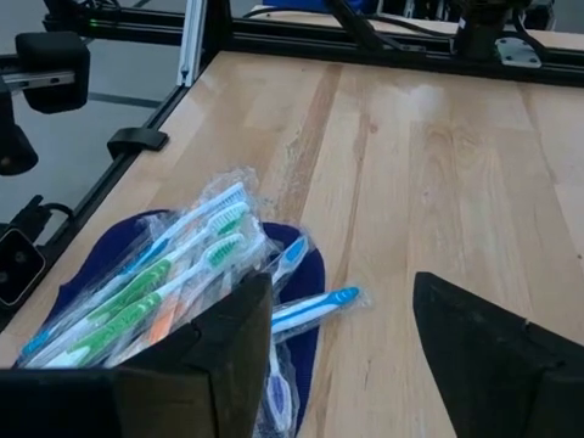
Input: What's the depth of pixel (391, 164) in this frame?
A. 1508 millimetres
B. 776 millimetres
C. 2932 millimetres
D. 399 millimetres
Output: D. 399 millimetres
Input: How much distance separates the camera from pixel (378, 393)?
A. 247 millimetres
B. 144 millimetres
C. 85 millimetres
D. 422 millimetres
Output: A. 247 millimetres
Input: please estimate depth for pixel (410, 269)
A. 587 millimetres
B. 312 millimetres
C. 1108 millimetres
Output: B. 312 millimetres
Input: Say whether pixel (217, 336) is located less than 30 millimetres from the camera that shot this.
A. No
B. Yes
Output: A. No
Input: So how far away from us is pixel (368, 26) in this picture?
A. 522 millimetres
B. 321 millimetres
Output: A. 522 millimetres
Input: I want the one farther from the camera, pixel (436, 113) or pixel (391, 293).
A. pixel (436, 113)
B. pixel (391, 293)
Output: A. pixel (436, 113)
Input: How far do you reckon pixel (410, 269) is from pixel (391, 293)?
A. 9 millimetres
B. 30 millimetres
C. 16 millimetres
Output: B. 30 millimetres
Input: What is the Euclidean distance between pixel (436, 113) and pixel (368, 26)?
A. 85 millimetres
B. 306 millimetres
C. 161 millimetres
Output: C. 161 millimetres
